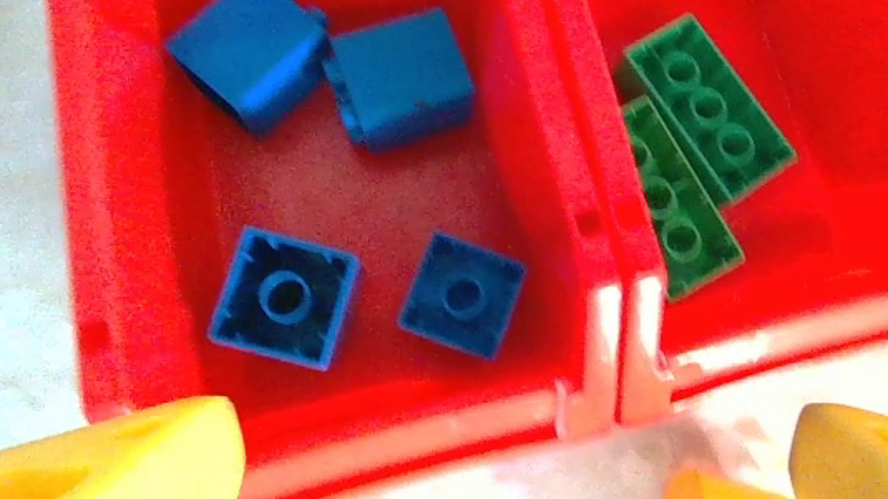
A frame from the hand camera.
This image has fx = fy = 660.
**Question:** Taking the top-left corner as the origin, which would have the minimum y pixel coordinate, the blue lego @ [291, 289] or the blue brick @ [397, 75]?
**Answer:** the blue brick

**Question:** Which direction, right or left, must x grow across the image so that the blue brick @ [397, 75] gets a smaller x than the green brick @ [722, 128]?
**Answer:** right

**Question:** If you stood where the camera is, facing the same way, which way, left or right, would you turn your head to look straight at the green brick @ [722, 128]?
**Answer:** right

**Question:** Splitting the photo down the middle, which half would be safe to throw away if the blue lego @ [291, 289] is needed, right or left?
**Answer:** right

**Question:** Scanning upward from the bottom edge of the image, which of the green brick @ [722, 128] or the blue lego @ [291, 289] do you hit first?
**Answer:** the blue lego

